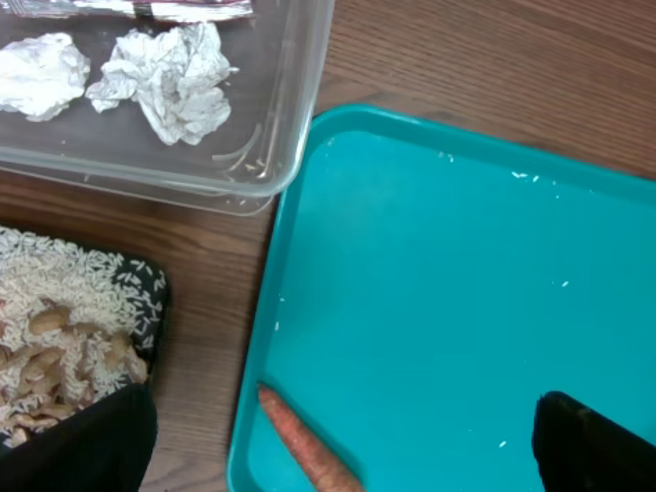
In the camera image, does the foil wrapper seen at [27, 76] fail to be on the gripper's right?
Answer: Yes
Rotate the picture so its left edge becomes the top. Is the carrot now below or above the foil wrapper?
Answer: Below
Suppose you tipped the photo onto its side so its top edge faced right. Which of the foil wrapper or the carrot would sit nearer the left edge?
Answer: The carrot
